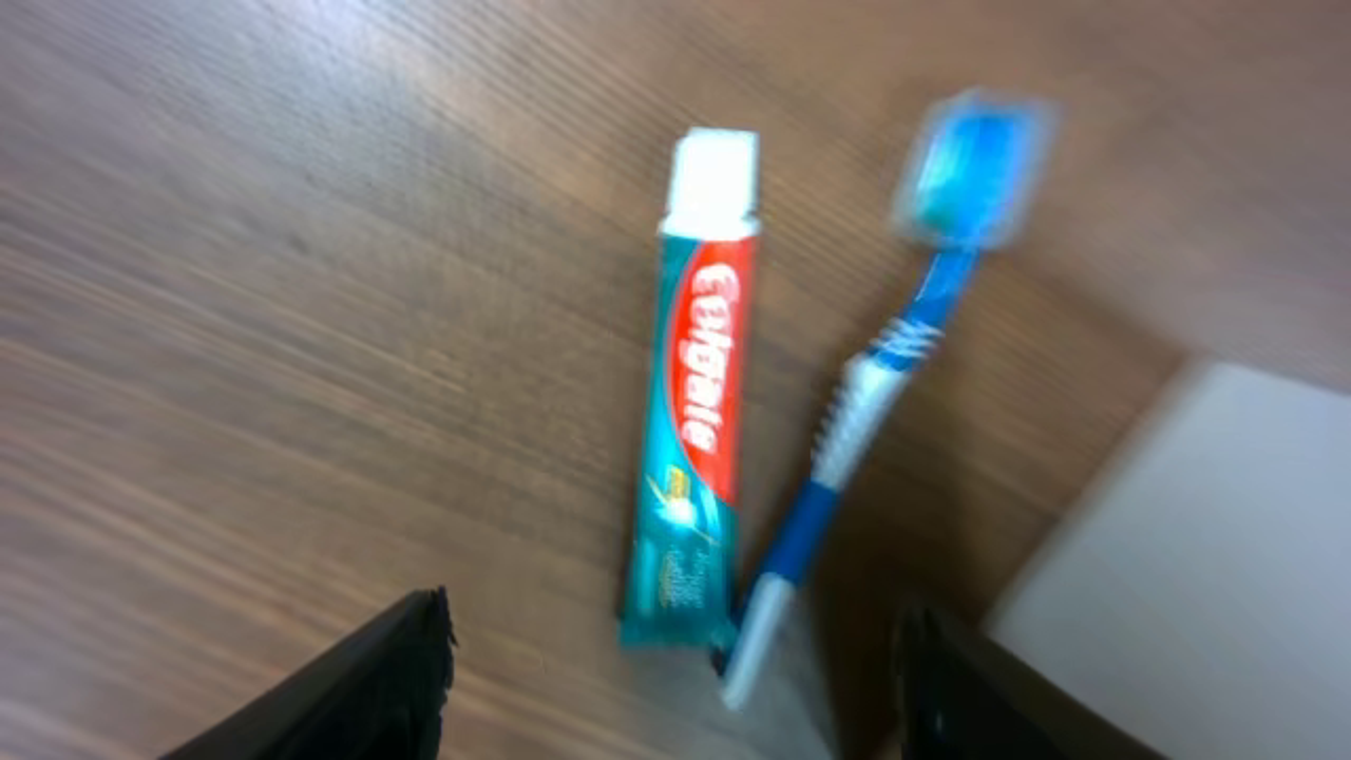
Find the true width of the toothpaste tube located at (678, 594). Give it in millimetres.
23 mm

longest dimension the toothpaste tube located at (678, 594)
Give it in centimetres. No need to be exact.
Approximately 14 cm.

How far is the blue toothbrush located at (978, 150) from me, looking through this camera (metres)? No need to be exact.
Around 0.16 m.

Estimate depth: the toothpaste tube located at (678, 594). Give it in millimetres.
194 mm from the camera.

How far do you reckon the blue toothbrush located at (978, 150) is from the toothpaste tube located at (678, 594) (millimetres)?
140 mm or so.

